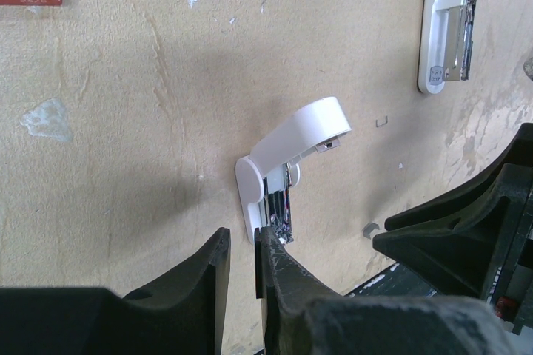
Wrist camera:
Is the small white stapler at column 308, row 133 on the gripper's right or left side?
That's right.
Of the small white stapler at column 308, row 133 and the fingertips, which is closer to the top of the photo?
The small white stapler at column 308, row 133 is nearer the top of the photo than the fingertips.
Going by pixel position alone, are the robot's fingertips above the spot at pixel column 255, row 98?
No.
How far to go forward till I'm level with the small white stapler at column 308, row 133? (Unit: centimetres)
1.6cm in the pointing direction.
